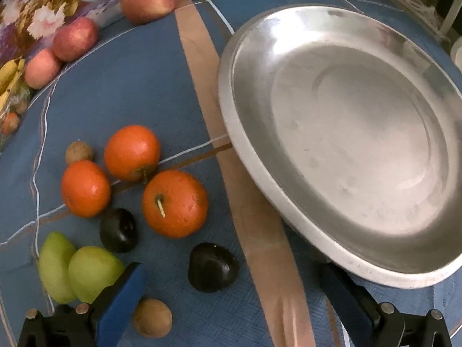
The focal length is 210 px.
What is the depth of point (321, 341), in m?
0.098
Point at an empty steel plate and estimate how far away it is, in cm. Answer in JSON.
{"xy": [362, 134], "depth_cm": 11.8}
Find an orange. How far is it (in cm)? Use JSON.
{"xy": [174, 203], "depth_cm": 9.6}
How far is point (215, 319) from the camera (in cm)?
10.8
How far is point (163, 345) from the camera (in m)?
0.108
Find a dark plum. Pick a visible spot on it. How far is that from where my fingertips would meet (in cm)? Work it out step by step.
Where the fingertips would meet: at (234, 261), depth ~ 12.9 cm
Dark plum: at (212, 267), depth ~ 9.9 cm
Forward = object depth - fingertip depth = 9.9 - 12.9 = -3.0 cm
Right of the fingertips ~ -1.1 cm
Down from the fingertips ~ -0.5 cm
Straight-line distance = sqrt(forward**2 + right**2 + down**2) = sqrt((-3.0)**2 + (-1.1)**2 + (-0.5)**2) = 3.2 cm
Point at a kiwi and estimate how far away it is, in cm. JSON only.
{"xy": [152, 318], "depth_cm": 9.6}
